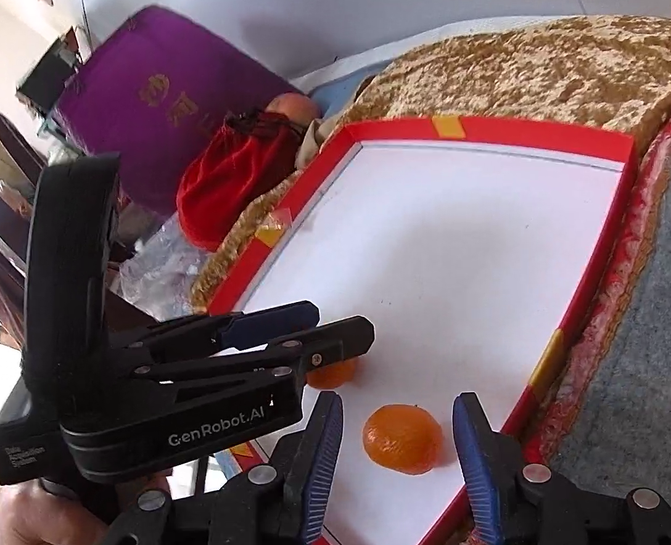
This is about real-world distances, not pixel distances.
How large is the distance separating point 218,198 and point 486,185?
0.27 meters

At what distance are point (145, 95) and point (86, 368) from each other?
441mm

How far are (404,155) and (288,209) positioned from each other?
0.354 feet

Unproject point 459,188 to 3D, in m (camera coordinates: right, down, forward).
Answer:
(0.080, -0.056, 0.237)

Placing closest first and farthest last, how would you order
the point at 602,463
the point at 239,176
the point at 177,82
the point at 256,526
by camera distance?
the point at 256,526
the point at 602,463
the point at 239,176
the point at 177,82

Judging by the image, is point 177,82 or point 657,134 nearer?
point 657,134

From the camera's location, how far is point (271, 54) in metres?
0.68

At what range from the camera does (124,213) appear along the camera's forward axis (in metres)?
0.70

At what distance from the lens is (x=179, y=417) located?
3.94 inches

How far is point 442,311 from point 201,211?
0.30 metres

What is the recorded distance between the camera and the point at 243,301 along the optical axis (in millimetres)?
334

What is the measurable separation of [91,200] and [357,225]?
8.32 inches

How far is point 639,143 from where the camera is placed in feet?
0.49

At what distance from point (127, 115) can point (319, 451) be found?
0.50 m

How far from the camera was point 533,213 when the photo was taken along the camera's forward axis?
0.19m

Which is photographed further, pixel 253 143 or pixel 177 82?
pixel 177 82

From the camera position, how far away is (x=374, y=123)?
1.023ft

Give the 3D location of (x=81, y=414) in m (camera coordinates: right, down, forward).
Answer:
(-0.082, 0.041, 0.093)

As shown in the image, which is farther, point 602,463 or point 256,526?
point 602,463

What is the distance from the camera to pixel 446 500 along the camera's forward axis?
140 millimetres

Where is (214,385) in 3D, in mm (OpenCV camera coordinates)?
(-41, 36, 117)

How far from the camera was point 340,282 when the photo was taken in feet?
0.87

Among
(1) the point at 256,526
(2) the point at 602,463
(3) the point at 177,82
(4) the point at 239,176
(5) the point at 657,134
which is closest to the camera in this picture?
(1) the point at 256,526
